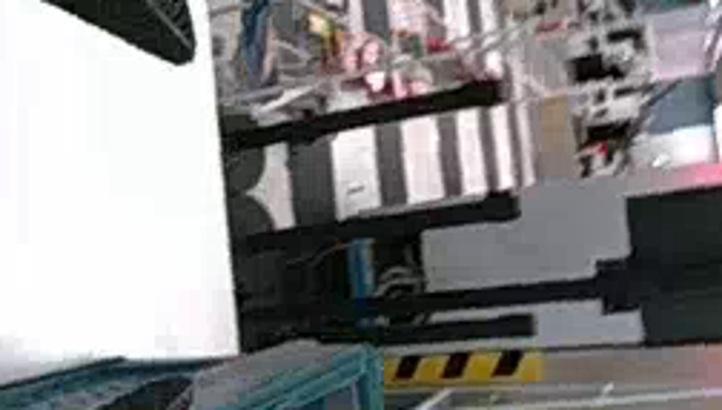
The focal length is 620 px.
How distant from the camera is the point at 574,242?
202.7cm

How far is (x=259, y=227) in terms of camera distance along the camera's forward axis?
82.78 inches

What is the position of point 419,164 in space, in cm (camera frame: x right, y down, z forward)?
(34.1, -22.5, 349.7)

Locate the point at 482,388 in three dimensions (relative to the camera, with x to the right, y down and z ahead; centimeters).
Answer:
(43.3, 64.8, 214.2)

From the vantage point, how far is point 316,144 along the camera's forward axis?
252.2 cm

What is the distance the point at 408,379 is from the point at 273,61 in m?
1.202

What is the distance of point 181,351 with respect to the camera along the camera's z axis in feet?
2.040

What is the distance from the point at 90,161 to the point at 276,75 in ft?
4.402

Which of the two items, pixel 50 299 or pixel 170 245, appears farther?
pixel 170 245

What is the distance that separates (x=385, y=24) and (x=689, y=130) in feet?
21.319

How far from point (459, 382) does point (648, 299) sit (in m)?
1.094

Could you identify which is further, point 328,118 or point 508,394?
point 508,394

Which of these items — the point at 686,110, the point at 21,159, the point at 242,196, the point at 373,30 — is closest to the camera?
the point at 21,159

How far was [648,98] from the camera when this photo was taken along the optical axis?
802.0cm

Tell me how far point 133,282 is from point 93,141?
0.128 metres

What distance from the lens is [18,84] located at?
51.8cm

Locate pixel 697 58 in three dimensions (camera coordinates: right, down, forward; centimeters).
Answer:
(103.5, -45.2, 179.6)

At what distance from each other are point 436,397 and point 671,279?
3.474 ft

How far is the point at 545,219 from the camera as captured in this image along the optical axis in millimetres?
2078

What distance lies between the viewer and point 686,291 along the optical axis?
1.151m

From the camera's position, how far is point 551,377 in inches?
80.10

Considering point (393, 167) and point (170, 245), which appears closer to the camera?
point (170, 245)

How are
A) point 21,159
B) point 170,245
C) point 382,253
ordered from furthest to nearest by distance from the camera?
1. point 382,253
2. point 170,245
3. point 21,159
